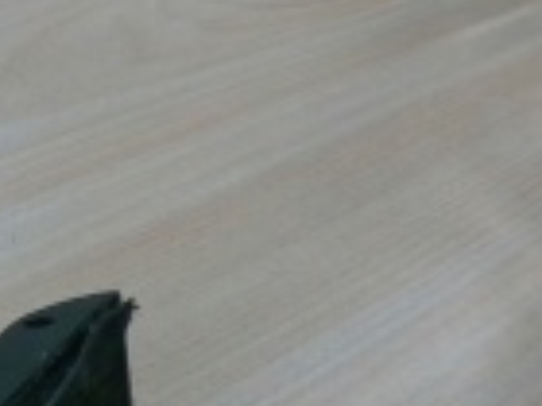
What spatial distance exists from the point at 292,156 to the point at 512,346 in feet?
0.231

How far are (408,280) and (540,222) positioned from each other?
0.037 meters

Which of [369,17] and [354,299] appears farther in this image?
[369,17]

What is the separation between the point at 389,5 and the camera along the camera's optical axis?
0.250 metres

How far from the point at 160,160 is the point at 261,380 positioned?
0.211ft

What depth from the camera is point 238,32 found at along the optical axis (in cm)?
23.8

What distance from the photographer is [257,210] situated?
19.0 centimetres

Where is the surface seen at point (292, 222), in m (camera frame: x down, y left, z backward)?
(0.004, -0.005, -0.188)

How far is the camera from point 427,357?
0.534 feet

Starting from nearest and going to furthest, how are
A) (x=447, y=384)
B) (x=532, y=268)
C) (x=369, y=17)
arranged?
(x=447, y=384), (x=532, y=268), (x=369, y=17)

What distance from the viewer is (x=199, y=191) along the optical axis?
0.194 m

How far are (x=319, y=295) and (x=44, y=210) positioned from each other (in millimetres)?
63

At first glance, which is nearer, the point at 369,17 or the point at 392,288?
the point at 392,288

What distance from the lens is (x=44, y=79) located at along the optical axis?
221 millimetres

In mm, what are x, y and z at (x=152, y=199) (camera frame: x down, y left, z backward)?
(0, 25, -192)

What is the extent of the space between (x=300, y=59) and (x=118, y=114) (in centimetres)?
5.1

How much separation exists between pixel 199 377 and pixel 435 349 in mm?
46

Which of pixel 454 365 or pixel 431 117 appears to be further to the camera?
pixel 431 117

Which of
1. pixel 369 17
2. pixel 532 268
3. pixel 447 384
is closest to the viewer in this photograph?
pixel 447 384

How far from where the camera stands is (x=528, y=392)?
6.17 inches

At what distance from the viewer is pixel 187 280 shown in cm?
17.6

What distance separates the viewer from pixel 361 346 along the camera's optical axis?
164 mm

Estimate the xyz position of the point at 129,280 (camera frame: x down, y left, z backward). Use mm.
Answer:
(16, 28, -176)
